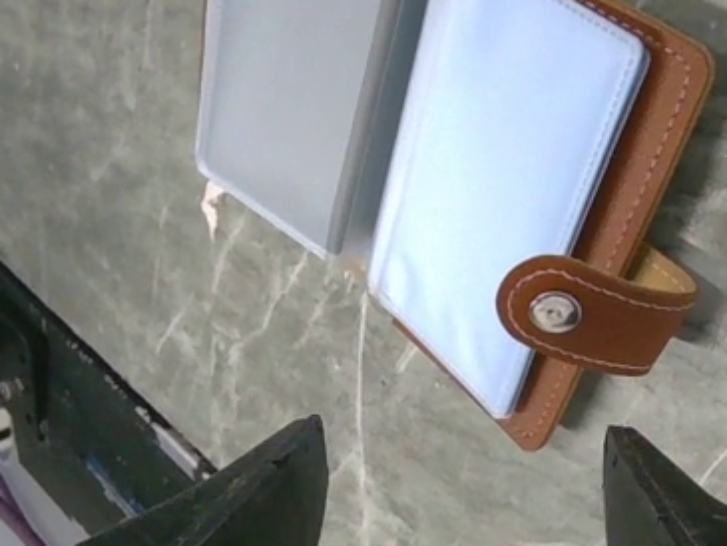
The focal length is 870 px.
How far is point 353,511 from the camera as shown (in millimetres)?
295

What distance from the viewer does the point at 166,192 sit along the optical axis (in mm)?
333

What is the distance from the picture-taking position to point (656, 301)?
15.8 centimetres

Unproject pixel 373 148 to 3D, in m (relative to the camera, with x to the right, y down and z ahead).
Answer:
(0.003, -0.031, 0.221)

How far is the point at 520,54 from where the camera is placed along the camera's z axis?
177 millimetres

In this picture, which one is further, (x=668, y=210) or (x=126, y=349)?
(x=126, y=349)

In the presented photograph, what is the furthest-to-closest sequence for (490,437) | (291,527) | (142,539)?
(490,437), (291,527), (142,539)

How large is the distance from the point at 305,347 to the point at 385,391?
39 millimetres

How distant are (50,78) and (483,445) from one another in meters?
0.25

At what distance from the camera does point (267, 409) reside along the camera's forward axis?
319mm

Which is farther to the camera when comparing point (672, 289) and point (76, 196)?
point (76, 196)

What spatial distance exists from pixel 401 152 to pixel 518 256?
1.70 inches

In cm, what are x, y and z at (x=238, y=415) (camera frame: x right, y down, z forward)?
(-4.7, 5.5, 33.8)

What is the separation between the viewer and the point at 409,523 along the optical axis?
272mm

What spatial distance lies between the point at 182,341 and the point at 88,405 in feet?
0.39

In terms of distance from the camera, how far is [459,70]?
192 mm

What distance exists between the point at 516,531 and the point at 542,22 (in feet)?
0.45

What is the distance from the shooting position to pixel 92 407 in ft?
1.46

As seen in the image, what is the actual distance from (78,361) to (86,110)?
13.4 cm

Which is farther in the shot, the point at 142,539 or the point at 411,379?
the point at 411,379

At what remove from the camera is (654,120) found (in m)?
0.16

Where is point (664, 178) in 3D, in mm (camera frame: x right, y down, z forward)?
(57, -18, 160)

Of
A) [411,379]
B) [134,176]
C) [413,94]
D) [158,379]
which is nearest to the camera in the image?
[413,94]
